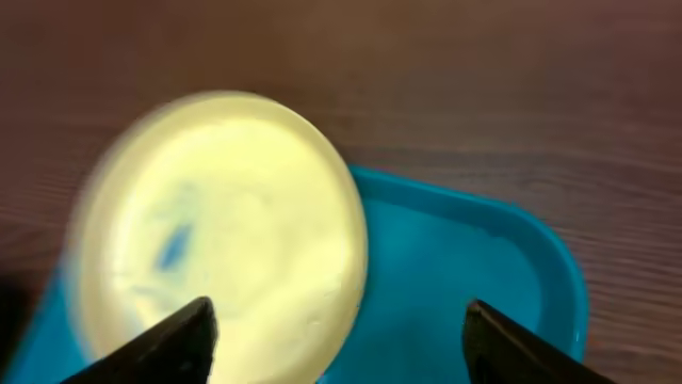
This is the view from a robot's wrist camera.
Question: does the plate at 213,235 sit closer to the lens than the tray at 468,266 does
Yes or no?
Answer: no

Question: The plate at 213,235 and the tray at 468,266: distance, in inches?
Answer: 6.1

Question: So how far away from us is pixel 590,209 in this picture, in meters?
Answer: 0.188

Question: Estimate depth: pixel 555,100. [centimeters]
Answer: 21.0

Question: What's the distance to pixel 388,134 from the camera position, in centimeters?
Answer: 22.7

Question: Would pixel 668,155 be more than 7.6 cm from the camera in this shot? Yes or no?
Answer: yes

